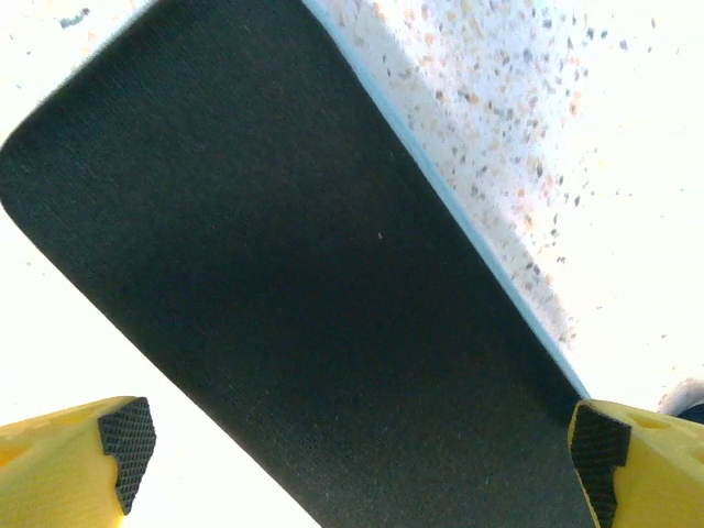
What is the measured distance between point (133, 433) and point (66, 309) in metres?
0.05

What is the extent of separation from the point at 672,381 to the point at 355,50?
0.16 m

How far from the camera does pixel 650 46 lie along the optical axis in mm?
134

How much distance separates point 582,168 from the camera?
5.40 inches

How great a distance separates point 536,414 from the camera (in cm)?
11.3

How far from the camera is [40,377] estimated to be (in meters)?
0.12

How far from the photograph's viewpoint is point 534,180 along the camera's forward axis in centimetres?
13.5

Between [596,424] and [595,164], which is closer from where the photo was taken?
[596,424]

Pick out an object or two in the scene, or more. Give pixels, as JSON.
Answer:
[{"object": "flat black fabric-faced slab", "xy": [286, 274]}]

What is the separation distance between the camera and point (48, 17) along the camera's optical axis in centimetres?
10.7

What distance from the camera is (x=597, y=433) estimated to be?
8.3 cm

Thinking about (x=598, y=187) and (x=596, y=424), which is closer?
(x=596, y=424)

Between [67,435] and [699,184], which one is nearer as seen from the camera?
[67,435]

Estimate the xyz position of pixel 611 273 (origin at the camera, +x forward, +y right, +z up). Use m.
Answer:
(0.146, 0.089, -0.003)

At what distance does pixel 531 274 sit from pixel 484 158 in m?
0.04

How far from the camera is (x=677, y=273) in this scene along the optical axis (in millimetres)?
150

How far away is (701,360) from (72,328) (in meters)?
0.21

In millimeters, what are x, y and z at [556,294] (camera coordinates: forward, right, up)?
(144, 69, -10)
